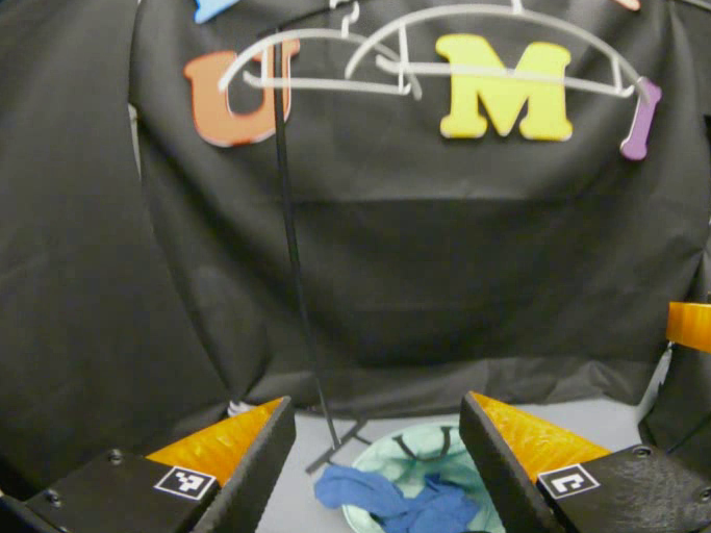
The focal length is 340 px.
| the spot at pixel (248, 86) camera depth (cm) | 65.1 |
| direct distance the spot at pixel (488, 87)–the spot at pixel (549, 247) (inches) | 18.3 |
